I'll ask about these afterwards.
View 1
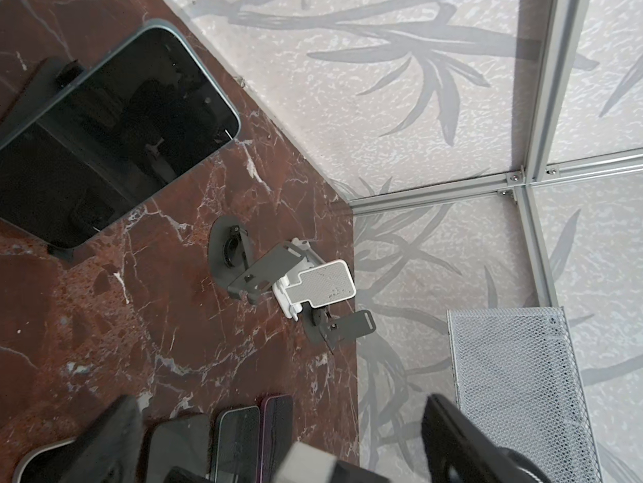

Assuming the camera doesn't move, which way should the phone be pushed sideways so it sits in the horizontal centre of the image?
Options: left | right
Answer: right
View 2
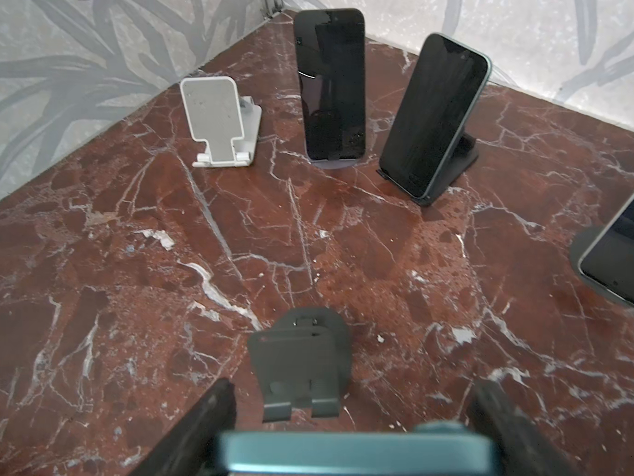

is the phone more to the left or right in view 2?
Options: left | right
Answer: right
